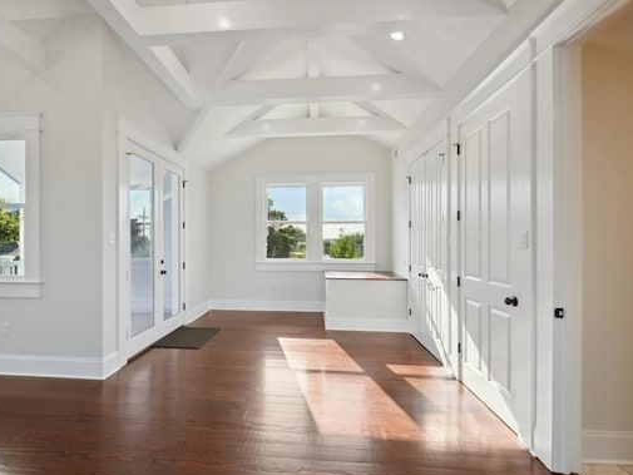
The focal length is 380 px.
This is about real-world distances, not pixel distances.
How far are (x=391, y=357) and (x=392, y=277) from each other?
5.59ft

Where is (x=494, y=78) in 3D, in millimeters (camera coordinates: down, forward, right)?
(-1090, 2780, 1210)

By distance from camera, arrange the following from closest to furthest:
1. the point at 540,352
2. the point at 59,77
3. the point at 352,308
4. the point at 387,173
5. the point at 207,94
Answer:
the point at 540,352
the point at 59,77
the point at 207,94
the point at 352,308
the point at 387,173

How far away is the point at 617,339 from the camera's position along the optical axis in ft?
7.42

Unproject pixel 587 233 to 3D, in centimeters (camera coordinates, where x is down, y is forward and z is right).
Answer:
(-2, 227, 149)

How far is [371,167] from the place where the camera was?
22.5ft

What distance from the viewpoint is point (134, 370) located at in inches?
138

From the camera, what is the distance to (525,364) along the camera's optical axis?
237 cm

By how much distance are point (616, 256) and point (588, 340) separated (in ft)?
1.60

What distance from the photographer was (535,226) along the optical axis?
7.44 ft

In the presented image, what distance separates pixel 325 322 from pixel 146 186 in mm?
3001

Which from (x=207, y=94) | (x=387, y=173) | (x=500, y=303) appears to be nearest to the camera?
(x=500, y=303)

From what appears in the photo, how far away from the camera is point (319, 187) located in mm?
6886

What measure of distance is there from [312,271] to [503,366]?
14.4ft

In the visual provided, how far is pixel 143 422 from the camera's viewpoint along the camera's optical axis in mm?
2475

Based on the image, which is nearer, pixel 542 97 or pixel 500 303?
pixel 542 97

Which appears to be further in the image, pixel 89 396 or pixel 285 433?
pixel 89 396

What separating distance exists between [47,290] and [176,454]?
2171 millimetres

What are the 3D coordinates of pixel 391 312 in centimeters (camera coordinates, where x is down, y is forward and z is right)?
(103, 531, 101)

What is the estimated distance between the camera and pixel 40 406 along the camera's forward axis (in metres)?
2.66

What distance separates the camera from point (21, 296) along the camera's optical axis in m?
3.30

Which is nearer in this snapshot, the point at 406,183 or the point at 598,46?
the point at 598,46

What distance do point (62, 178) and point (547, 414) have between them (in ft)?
13.1
